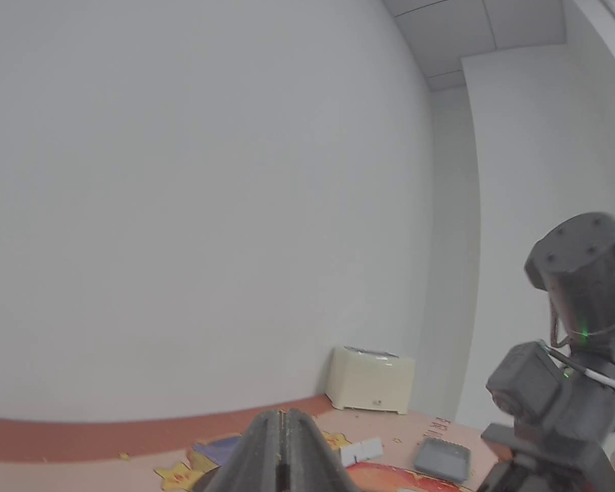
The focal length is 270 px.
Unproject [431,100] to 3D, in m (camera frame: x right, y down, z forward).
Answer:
(1.040, -1.225, 2.013)

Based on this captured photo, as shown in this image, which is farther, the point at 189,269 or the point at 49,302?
the point at 189,269

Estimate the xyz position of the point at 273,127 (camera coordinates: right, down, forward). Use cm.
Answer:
(-7.4, -27.6, 59.0)

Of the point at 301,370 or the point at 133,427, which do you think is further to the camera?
the point at 301,370

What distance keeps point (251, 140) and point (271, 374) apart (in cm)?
53.1

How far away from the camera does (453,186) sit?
1.650 meters

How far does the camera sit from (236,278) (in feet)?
1.673

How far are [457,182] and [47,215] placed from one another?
1.962 m

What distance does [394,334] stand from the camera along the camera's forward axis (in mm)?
1137

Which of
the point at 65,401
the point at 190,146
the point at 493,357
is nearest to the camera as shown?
the point at 65,401

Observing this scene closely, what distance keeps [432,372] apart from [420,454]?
1065 mm

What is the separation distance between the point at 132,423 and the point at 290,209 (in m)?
0.536

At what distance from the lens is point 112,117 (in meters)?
0.325

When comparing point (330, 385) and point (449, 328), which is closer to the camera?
point (330, 385)

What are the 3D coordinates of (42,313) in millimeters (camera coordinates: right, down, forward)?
(-353, 80, 242)

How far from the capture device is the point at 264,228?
1.866 ft

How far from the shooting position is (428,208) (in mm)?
1544

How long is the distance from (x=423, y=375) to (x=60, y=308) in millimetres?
1606

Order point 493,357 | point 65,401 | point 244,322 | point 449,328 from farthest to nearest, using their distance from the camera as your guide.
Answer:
point 449,328
point 493,357
point 244,322
point 65,401

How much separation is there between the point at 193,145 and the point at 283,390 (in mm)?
594

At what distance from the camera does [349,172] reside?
0.834m

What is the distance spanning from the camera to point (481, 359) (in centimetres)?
112.3

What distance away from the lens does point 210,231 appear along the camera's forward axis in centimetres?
46.7
